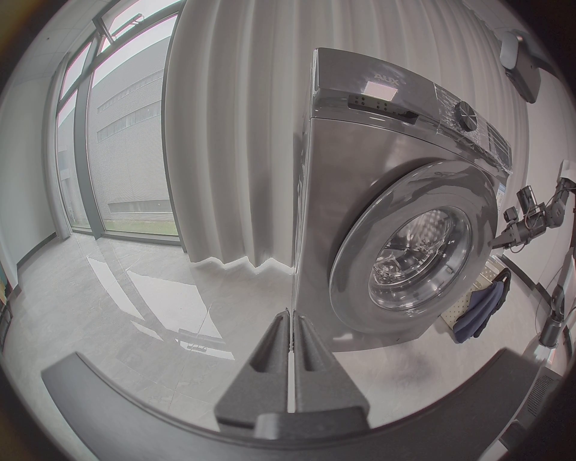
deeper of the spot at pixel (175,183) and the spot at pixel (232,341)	spot at pixel (175,183)
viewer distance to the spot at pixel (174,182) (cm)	70.8
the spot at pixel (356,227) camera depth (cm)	22.9
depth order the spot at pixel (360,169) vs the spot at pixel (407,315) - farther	spot at pixel (407,315)
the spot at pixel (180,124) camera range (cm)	59.5
